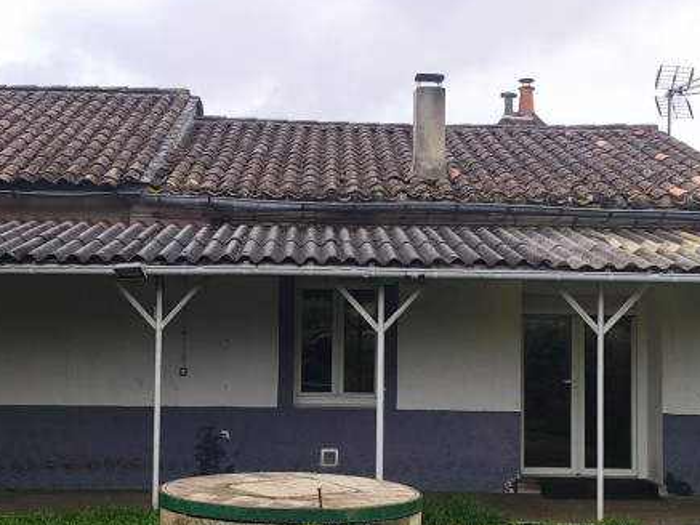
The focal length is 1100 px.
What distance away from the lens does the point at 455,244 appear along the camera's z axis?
35.4 feet

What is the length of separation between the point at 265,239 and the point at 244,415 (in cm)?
192

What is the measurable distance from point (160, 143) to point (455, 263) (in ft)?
17.1

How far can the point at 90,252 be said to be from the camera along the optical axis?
9.87 meters

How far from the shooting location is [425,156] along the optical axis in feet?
43.8

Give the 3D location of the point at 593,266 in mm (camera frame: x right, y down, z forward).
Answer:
(2141, 34, 9686)

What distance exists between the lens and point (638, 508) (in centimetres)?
1078

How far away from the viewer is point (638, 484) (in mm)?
11773

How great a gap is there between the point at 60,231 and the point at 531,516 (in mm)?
5453

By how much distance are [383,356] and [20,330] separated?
3835mm

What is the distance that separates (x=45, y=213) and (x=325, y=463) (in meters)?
4.18

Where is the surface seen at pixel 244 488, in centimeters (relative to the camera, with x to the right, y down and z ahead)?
(-64, 137, 660)

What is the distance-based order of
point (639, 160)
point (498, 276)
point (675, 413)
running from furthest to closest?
point (639, 160) > point (675, 413) > point (498, 276)

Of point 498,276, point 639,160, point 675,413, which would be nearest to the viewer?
point 498,276

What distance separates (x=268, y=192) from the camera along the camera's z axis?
12251 mm

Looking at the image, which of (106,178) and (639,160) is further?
(639,160)

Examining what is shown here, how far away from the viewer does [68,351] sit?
11.4m

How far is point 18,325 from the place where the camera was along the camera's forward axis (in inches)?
448

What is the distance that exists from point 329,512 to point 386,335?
5.81 metres

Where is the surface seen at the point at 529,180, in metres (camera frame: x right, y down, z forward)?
(2.15, -0.99, 13.19)

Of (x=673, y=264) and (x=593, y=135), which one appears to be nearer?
(x=673, y=264)

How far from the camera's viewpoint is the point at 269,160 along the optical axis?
45.3 feet
